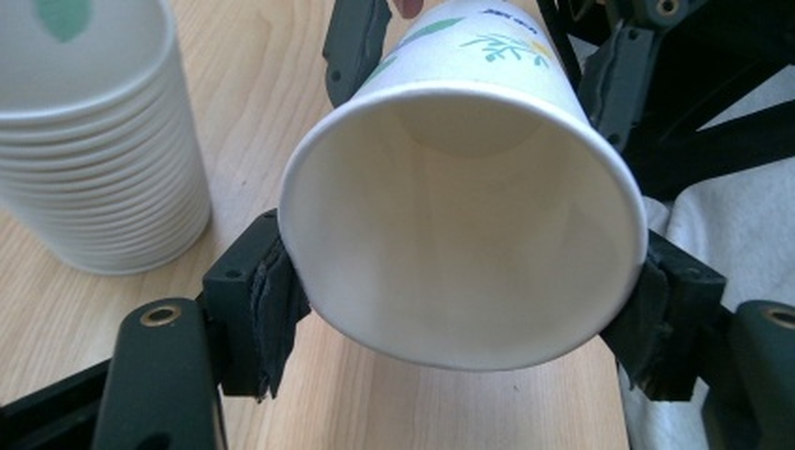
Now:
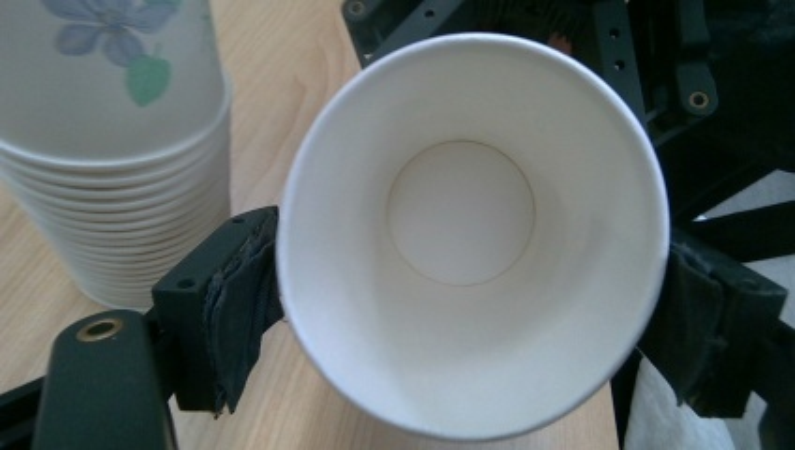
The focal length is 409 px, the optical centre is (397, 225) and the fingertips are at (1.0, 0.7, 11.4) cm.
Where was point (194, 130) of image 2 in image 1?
[138, 67]
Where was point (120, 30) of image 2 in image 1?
out of view
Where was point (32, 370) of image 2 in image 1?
[23, 339]
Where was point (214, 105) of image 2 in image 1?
[157, 38]
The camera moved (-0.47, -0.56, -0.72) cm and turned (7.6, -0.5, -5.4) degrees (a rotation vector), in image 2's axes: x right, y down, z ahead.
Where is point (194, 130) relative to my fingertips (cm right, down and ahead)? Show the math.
In image 1: (138, 67)
Lens distortion: small
Corrected for the turn = (138, 67) rotated by (-7.6, 0.5, 5.4) degrees = (167, 105)
Shift in x = 167 − 194 = -27 px
Pixels from centre = 167 − 397 = -230 px
Depth = (focal length × move right − pixels from centre × move ahead) / shift = (409 × (-0.47) − (-230) × (-0.72)) / (-27) = (-192.23 − 165.6) / (-27) = -357.83 / (-27) = 13.3 cm
Right of the camera = (x − centre x) × depth / focal length = (194 − 397) × 13.3 / 409 = -6.6 cm
Down from the camera = (y − centre y) × depth / focal length = (130 − 225) × 13.3 / 409 = -3.1 cm
From the fingertips = (right, down, depth) − fingertips = (-6.6, -3.1, 13.3) − (1.0, 0.7, 11.4) = (-7.6, -3.8, 1.9) cm
Between the fingers? no
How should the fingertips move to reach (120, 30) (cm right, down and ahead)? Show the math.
In image 1: out of view, so can't triangulate
Estimated depth ≈ 9.5 cm
Right of the camera = (x − centre x) × depth / focal length = (120 − 397) × 9.5 / 409 = -6.4 cm
Down from the camera = (y − centre y) × depth / focal length = (30 − 225) × 9.5 / 409 = -4.5 cm
From the fingertips = (right, down, depth) − fingertips = (-6.4, -4.5, 9.5) − (1.0, 0.7, 11.4) = (-7.4, -5.2, -1.9) cm
Between the fingers? no
